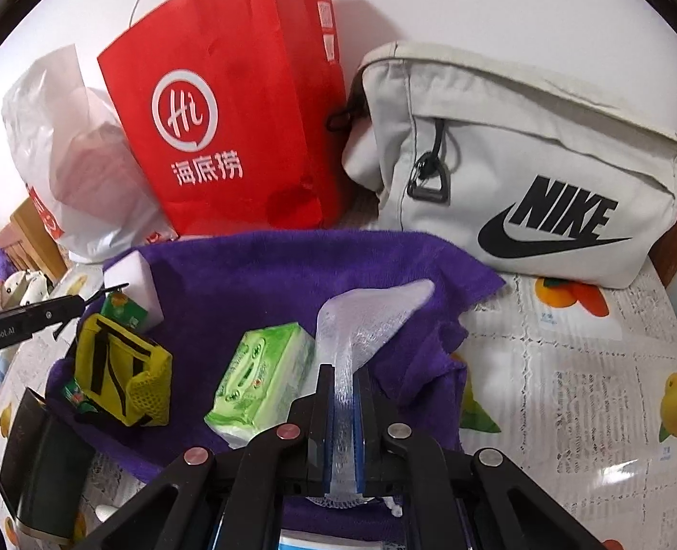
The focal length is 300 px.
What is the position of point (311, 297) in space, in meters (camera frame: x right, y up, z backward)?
(-0.022, -0.018, -0.235)

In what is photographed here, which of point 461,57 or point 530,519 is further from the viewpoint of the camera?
point 461,57

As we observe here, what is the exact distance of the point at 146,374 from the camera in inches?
6.38

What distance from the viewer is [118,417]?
0.160m

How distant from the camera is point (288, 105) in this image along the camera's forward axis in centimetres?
20.1

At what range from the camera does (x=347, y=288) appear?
232 millimetres

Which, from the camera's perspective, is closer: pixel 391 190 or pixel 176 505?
pixel 176 505

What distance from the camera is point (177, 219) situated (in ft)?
1.096

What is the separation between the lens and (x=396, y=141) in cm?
21.7

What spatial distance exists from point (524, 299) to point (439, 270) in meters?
0.089

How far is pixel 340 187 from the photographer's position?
29.4cm

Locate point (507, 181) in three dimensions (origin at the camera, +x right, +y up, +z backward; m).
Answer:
(0.118, 0.068, -0.177)

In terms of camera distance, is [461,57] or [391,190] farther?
[391,190]

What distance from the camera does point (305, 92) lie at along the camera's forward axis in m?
0.204

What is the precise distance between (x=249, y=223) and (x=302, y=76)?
6.21 inches

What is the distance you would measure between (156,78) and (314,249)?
0.756 feet

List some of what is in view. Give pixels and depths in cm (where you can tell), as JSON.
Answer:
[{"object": "purple towel", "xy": [250, 269], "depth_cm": 26.3}, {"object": "clear mesh pouch", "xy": [365, 317]}, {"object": "green tissue pack", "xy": [260, 380], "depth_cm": 14.8}]

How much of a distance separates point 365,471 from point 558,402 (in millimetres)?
173
